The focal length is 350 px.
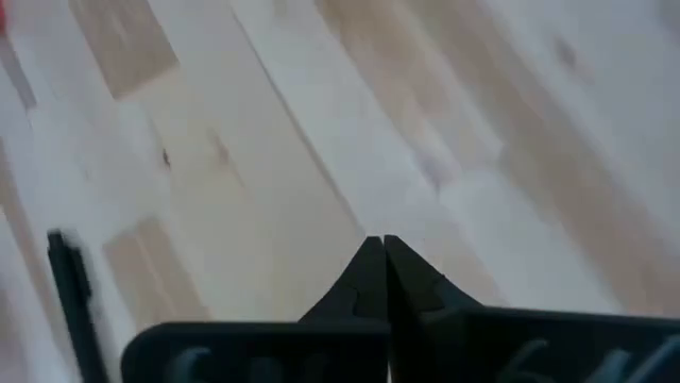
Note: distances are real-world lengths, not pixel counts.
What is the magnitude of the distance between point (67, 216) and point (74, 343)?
7.4 centimetres

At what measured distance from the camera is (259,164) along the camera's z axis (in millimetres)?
198

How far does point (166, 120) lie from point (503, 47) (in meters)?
0.20

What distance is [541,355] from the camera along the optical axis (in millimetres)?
35

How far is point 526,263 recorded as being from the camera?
0.573 ft

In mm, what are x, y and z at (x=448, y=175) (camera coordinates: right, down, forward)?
(56, -10, 185)

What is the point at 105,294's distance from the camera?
0.20 metres

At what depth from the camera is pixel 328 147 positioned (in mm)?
194

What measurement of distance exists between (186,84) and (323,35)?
3.49 inches

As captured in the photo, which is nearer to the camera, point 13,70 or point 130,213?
point 130,213

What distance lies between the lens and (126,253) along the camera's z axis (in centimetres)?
19.9

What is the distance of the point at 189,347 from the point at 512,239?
0.577ft

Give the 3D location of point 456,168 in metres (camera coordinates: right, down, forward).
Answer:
(0.060, -0.014, 0.185)

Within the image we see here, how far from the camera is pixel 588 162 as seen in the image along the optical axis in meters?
0.18

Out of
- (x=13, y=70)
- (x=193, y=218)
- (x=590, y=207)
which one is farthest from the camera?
(x=13, y=70)

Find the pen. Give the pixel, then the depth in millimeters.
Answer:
[74,298], 194 millimeters

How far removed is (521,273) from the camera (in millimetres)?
174
